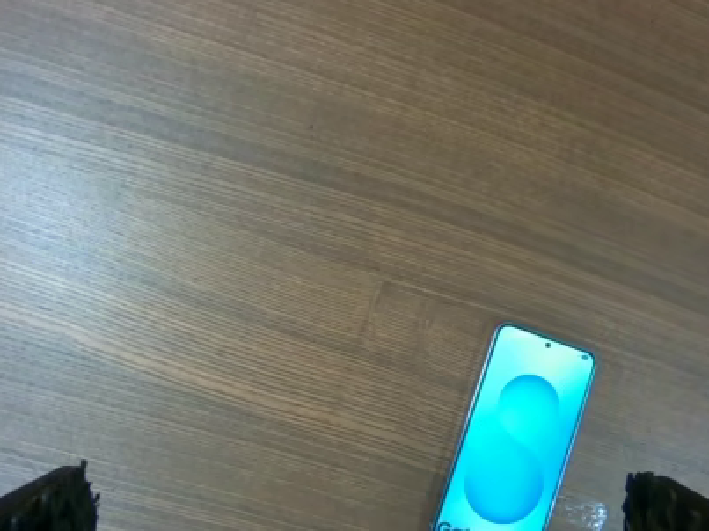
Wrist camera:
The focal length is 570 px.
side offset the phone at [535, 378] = Right: 4.1 in.
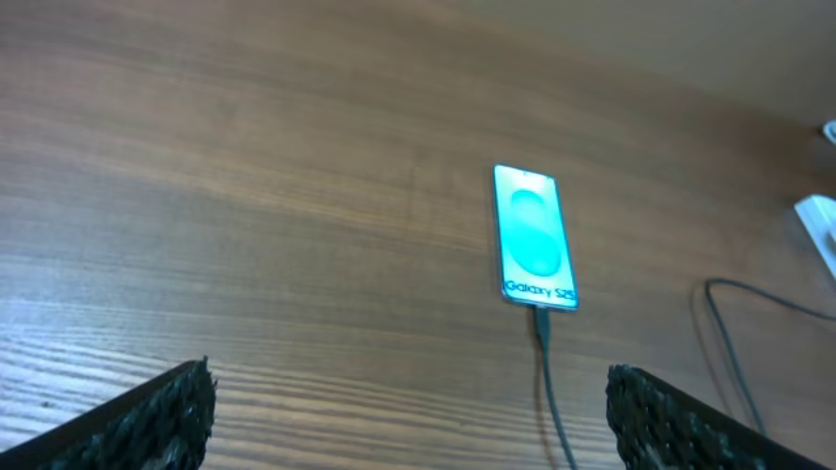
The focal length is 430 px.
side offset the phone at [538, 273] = Right: 4.1 in.
